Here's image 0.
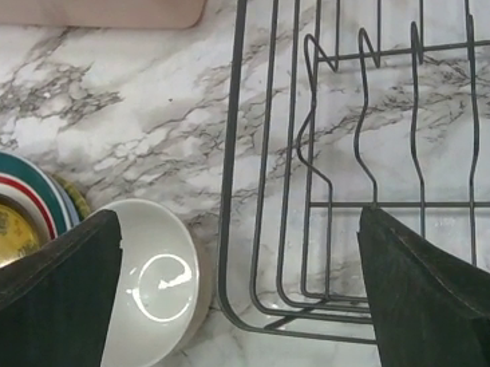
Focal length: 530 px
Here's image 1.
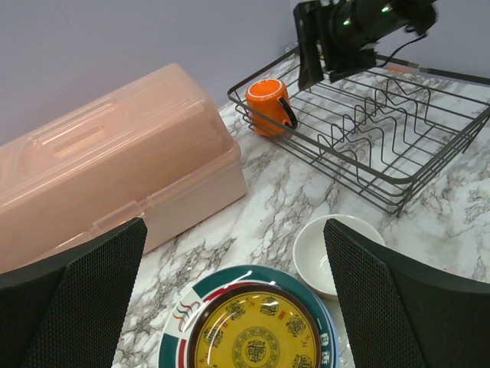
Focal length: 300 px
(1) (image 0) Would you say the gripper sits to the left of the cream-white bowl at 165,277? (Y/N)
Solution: N
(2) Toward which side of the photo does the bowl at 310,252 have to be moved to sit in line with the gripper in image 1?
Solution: Left
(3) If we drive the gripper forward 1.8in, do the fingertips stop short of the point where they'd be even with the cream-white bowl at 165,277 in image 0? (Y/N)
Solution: Y
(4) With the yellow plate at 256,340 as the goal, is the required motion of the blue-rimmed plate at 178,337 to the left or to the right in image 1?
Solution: Right
